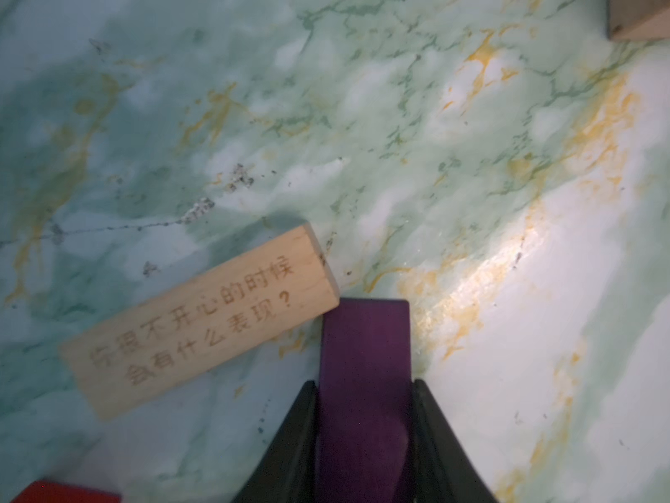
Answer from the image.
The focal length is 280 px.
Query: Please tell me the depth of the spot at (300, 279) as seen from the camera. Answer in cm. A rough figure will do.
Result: 8cm.
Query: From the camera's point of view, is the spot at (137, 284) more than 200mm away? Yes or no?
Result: No.
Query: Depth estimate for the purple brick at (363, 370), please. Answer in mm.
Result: 92mm.
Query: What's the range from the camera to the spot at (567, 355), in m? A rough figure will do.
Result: 0.10m.
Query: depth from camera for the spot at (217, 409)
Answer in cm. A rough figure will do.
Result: 11cm.
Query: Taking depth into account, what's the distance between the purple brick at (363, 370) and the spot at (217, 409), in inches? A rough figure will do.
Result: 2in.
